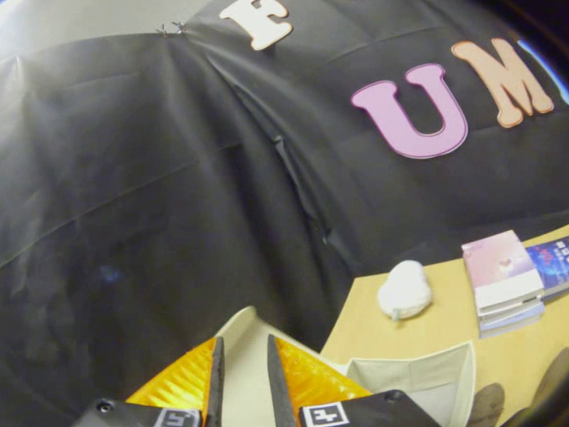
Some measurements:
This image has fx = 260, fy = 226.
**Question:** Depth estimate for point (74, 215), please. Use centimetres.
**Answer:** Estimated at 35.5 cm.

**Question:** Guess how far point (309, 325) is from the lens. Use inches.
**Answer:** Point (309, 325) sits about 28.8 in away.

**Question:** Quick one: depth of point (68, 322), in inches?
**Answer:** Approximately 11.2 in.

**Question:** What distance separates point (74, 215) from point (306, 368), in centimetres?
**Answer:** It's about 48.0 cm.

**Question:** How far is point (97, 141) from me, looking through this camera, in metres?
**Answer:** Approximately 0.413 m.

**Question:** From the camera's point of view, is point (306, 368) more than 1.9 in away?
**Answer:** Yes.

